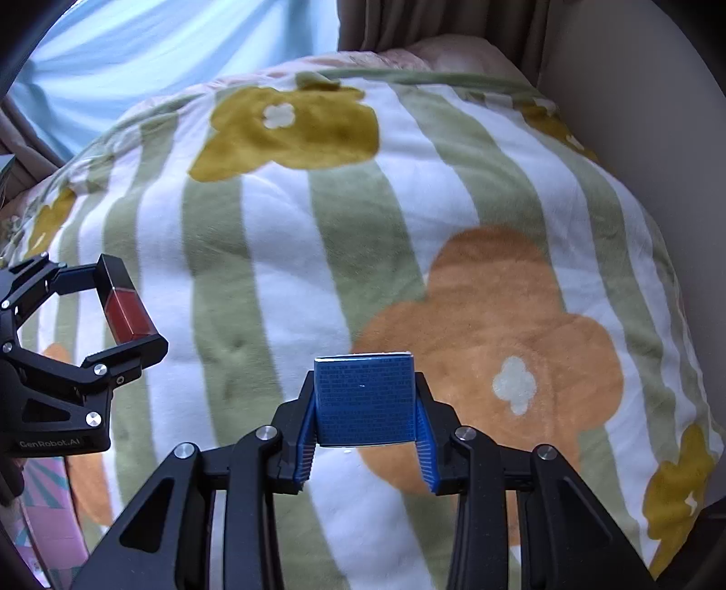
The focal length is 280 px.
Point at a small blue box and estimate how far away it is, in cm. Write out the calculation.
Location: (364, 394)
Opposite edges: (315, 402), (415, 397)
Apparent size = sqrt((415 - 315)^2 + (402 - 397)^2) = 100 px
Physical size: about 3.6 cm
Depth = focal length * physical size / apparent size = 280 * 3.6 / 100 = 10.1 cm
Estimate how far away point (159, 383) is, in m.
0.224
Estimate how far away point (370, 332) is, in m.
0.249
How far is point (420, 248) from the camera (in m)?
0.259
